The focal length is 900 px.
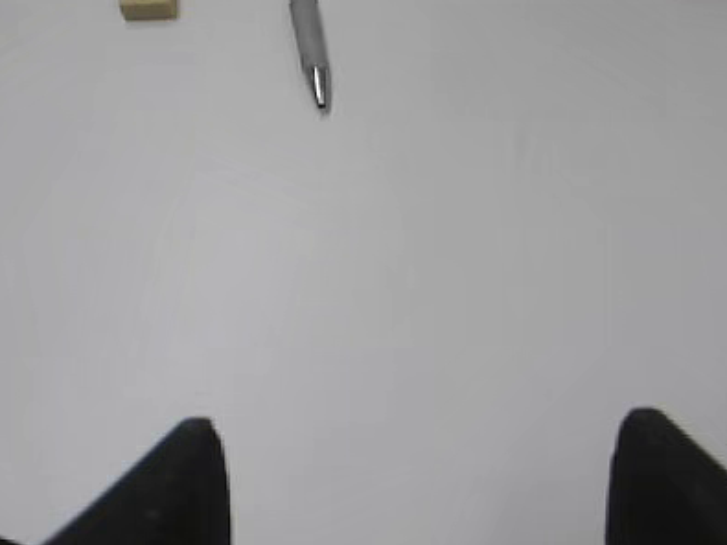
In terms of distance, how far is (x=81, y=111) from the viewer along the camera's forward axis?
1.233 ft

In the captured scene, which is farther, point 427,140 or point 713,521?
point 427,140

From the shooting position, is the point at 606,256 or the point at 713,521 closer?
the point at 713,521

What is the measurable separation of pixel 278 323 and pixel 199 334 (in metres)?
0.029

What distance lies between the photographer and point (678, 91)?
1.256 ft

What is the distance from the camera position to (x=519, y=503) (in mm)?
319

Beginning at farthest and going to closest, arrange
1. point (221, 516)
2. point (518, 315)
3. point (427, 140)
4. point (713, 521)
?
point (427, 140), point (518, 315), point (221, 516), point (713, 521)

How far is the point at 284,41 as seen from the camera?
1.281 ft

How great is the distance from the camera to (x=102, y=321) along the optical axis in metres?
0.343

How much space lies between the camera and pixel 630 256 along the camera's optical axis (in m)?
0.354

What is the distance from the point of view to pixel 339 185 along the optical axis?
36.5 centimetres

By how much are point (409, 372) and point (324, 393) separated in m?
0.032

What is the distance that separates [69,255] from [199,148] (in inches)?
2.56

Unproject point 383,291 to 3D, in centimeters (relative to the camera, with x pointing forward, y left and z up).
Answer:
(34.8, -0.8, -0.7)

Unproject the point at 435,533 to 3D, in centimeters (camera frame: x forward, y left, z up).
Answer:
(31.6, -2.5, -9.2)

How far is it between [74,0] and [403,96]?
0.473 ft

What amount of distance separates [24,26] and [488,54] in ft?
0.633

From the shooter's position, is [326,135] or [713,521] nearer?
[713,521]

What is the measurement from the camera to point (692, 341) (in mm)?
342

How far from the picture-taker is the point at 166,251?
1.161ft

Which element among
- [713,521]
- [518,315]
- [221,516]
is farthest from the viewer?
[518,315]

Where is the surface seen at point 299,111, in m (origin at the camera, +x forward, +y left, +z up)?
(0.377, 0.026, 0.066)
